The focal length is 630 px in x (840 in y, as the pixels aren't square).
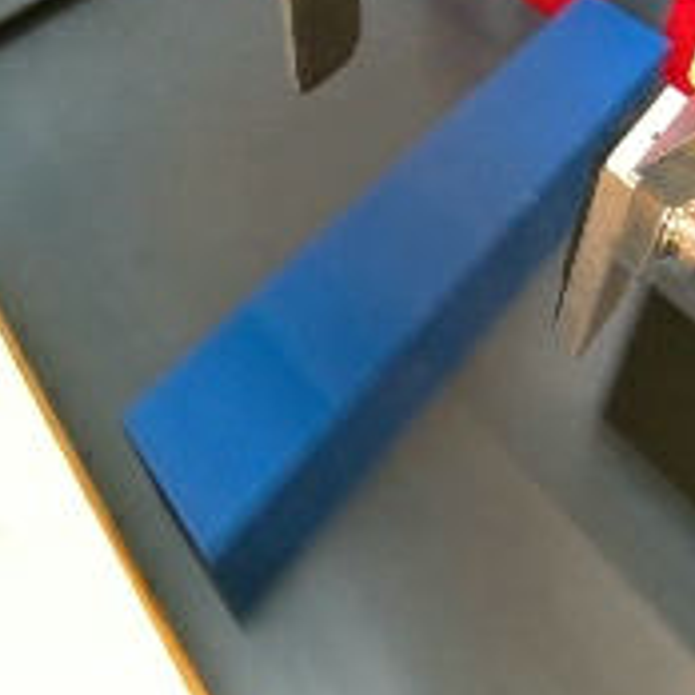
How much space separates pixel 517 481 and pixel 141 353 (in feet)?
0.404

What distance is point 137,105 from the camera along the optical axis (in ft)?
0.875

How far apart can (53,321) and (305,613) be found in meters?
0.116

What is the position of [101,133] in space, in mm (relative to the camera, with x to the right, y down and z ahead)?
(-100, -66, 260)

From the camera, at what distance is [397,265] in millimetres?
172

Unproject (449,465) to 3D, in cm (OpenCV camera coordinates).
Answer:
(3.0, 2.6, 18.5)

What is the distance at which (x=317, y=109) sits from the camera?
0.259 metres

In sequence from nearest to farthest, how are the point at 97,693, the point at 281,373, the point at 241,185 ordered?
the point at 97,693 → the point at 281,373 → the point at 241,185

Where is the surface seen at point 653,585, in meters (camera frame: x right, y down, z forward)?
(0.082, 0.048, 0.165)

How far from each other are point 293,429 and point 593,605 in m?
0.087

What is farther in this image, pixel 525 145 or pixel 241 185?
pixel 241 185

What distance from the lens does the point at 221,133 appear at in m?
0.255

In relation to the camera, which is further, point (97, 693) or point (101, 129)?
point (101, 129)

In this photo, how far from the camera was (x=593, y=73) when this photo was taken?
0.203 m

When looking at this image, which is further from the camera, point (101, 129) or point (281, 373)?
point (101, 129)

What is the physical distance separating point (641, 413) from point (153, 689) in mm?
135

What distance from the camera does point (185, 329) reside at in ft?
0.699

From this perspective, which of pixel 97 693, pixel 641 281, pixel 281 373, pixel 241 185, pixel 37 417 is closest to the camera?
pixel 97 693

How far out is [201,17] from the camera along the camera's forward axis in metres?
0.292

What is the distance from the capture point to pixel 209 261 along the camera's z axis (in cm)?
22.6

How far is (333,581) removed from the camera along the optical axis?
173mm

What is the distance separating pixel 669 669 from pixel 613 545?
0.026 metres

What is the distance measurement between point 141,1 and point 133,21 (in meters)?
0.012
